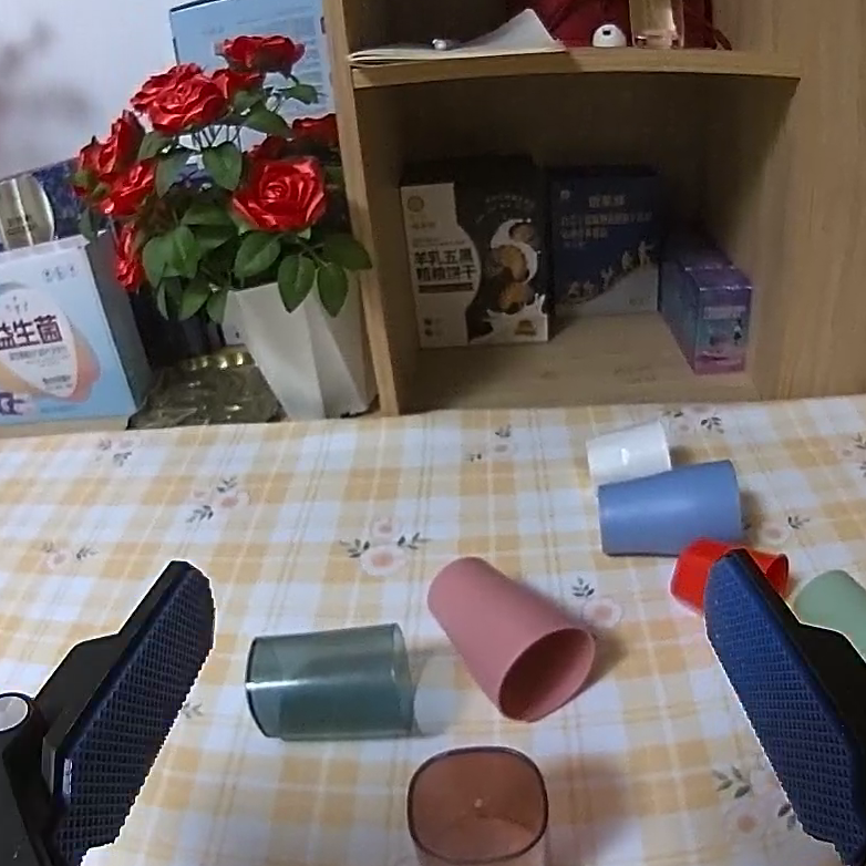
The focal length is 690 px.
quick check: the white flowerpot at (312,358) or the pink cup at (534,632) closer to cam? The pink cup
Given the brown cup at (478,802) and the teal cup at (830,602), return the one closer to the camera. The brown cup
